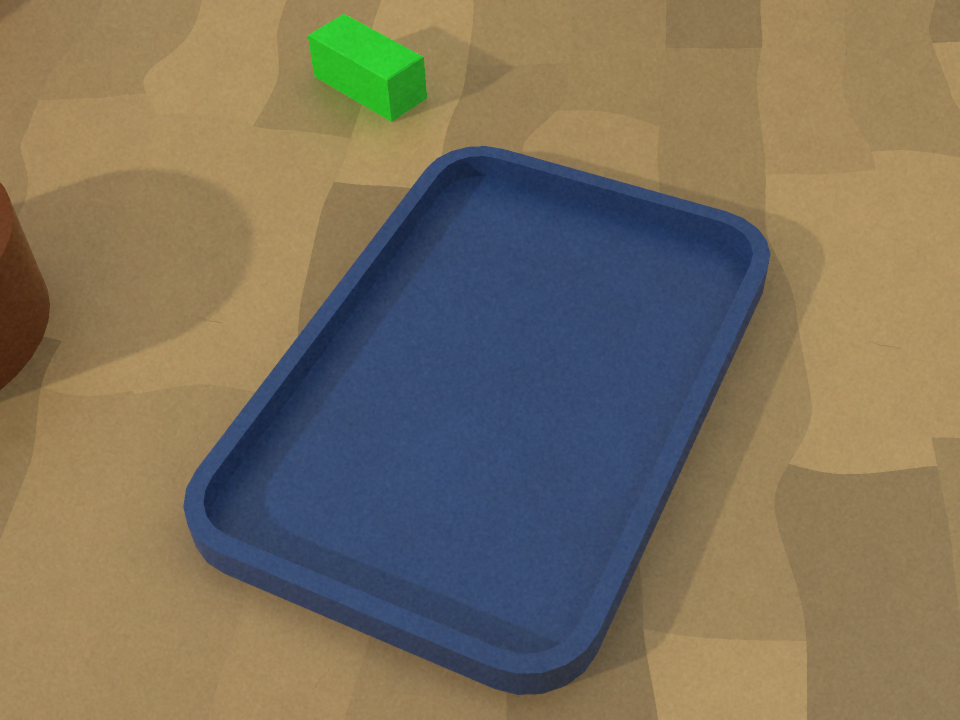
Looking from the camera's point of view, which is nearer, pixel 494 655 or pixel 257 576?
pixel 494 655

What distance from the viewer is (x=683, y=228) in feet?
1.71

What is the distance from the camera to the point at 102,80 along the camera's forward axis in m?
0.61

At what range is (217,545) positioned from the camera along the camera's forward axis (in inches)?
16.39

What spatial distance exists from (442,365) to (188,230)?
0.453ft

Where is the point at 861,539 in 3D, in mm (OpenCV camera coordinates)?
(129, 61, 426)

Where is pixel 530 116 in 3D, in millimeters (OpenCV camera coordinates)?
(23, -113, 582)

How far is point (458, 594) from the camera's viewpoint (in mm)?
414

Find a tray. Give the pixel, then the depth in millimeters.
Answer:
(486, 416), 462 millimeters

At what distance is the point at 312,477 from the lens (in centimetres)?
44.7

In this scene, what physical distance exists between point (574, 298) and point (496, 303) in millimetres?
31

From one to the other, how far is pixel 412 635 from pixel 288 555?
58 mm

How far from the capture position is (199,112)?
593 millimetres

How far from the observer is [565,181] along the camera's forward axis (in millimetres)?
533

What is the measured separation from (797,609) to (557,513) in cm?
8.5

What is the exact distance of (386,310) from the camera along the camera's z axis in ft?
1.64

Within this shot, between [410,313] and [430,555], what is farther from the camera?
[410,313]

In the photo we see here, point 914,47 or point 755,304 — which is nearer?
point 755,304
